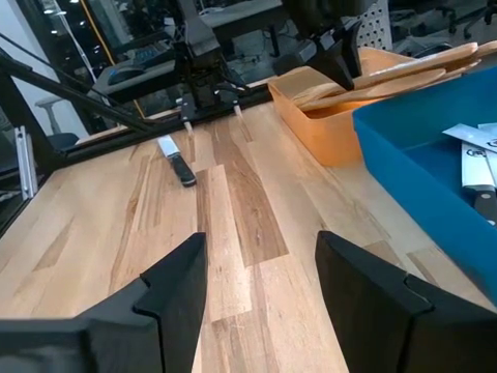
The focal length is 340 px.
### Robot self-check: advance 7 cm in gripper direction; still short of the black handle located at [483, 192]? (Y/N)
Y.

### How far does the black handle located at [483, 192] sit to either side of the jaws? Roughly is fine.
Right: 20 cm.

